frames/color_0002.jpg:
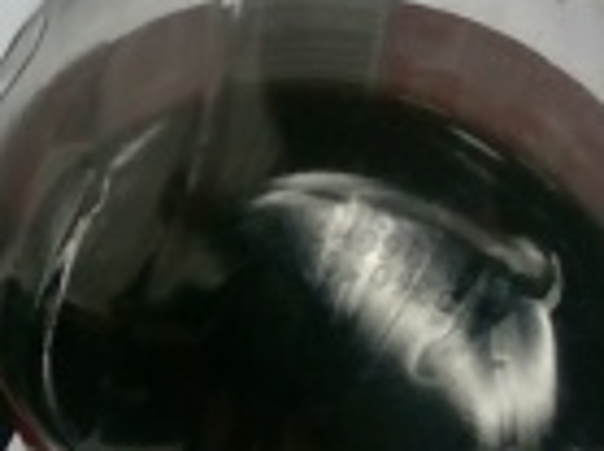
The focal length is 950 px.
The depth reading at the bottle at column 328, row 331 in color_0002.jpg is 6.6 centimeters.
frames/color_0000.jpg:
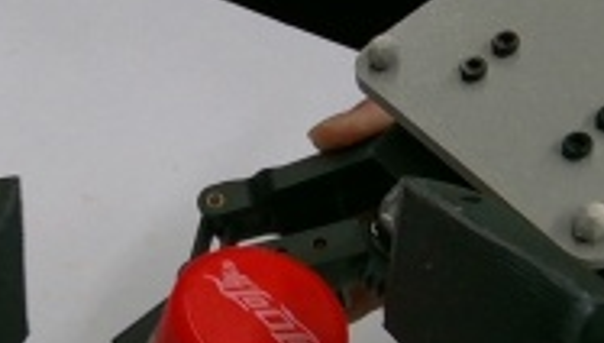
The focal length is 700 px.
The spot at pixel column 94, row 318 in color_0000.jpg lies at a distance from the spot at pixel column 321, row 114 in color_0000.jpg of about 22.2 centimeters.
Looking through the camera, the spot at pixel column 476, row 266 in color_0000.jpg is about 9.0 centimeters away.
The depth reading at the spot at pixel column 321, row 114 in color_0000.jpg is 47.6 centimeters.
